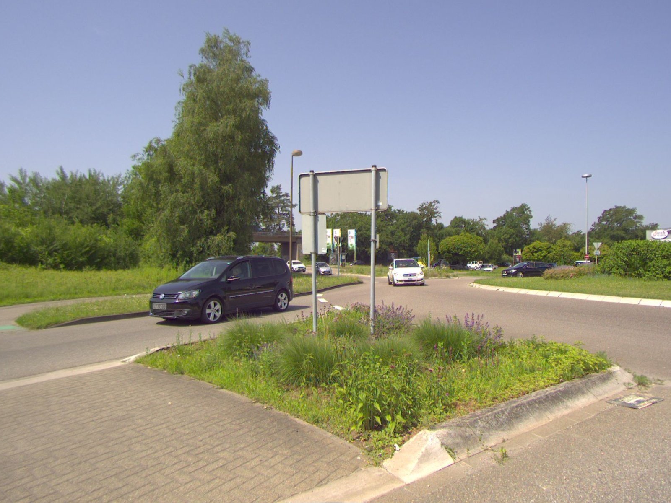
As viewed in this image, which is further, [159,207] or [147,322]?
[159,207]

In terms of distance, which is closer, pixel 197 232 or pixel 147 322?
pixel 147 322

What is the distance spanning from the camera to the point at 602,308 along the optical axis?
10419mm

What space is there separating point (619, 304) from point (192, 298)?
11.2 m

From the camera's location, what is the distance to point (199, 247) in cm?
3206

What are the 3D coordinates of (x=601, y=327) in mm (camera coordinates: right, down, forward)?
(5199, 1444, 8085)

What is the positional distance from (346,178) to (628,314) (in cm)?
715

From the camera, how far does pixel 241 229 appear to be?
33.8 meters

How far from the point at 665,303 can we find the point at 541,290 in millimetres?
4159

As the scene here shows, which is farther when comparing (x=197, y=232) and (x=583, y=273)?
(x=197, y=232)

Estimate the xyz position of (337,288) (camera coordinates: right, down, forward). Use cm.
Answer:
(9, 176, 2046)

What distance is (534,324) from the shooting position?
28.6 ft

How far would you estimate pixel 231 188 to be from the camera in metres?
31.8

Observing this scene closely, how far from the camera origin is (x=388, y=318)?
7757mm

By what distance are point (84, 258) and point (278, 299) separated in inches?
772

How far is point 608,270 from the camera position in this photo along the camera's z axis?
1884 centimetres

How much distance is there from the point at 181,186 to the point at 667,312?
30225 mm

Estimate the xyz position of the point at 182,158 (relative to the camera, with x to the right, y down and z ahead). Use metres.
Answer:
(-11.50, -6.69, 30.96)

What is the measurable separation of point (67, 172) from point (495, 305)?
229ft

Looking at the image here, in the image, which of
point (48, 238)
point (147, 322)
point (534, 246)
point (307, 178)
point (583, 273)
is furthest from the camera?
point (534, 246)

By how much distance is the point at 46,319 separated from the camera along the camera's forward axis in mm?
9997

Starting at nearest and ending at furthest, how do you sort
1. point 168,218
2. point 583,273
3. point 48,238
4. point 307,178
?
point 307,178, point 583,273, point 48,238, point 168,218

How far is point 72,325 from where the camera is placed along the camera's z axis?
9836 millimetres
